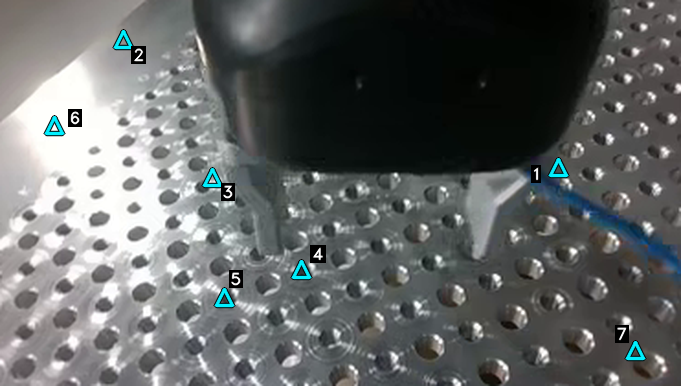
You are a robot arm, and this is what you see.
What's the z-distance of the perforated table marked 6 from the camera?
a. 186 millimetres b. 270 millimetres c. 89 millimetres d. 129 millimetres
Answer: b.
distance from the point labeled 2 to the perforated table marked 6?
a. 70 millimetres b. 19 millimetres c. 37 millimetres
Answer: a.
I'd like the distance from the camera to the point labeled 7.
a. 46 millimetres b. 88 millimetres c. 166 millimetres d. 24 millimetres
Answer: c.
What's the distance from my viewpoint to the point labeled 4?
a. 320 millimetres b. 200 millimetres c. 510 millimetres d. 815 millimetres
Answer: b.
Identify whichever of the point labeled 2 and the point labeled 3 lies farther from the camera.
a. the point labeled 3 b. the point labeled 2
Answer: b.
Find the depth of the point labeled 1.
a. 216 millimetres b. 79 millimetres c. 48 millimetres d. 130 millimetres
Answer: a.
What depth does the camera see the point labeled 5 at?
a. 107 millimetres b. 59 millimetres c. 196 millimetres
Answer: c.
